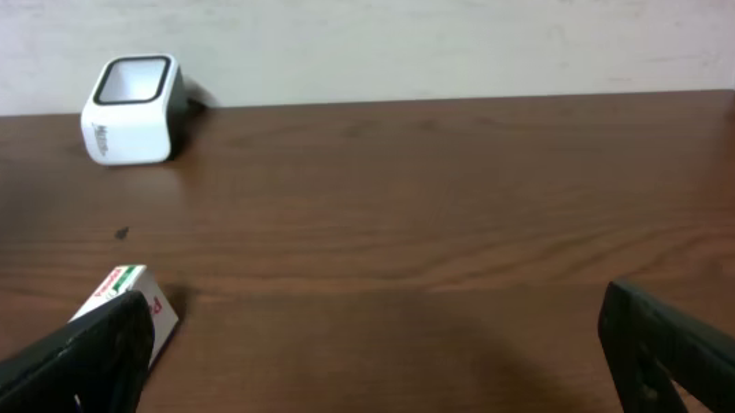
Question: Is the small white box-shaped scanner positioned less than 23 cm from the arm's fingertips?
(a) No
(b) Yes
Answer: a

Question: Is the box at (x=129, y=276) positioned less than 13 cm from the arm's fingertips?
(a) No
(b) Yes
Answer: a

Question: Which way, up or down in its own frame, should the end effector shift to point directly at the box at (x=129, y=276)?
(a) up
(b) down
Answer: b

